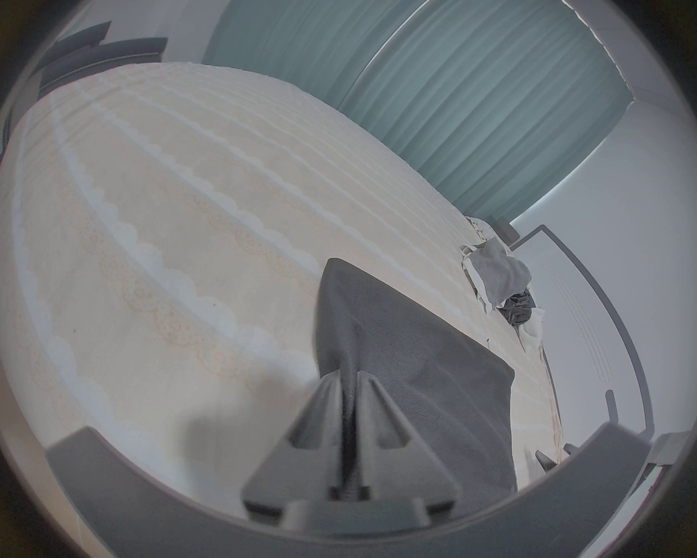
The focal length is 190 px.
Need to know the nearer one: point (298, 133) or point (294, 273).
Point (294, 273).

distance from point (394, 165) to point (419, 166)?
0.873 meters.

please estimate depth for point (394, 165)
0.644 meters.

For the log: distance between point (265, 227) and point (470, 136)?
1.639 meters.

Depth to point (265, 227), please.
0.143 meters.

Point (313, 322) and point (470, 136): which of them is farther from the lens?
Point (470, 136).

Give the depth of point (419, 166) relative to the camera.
1.288 meters.

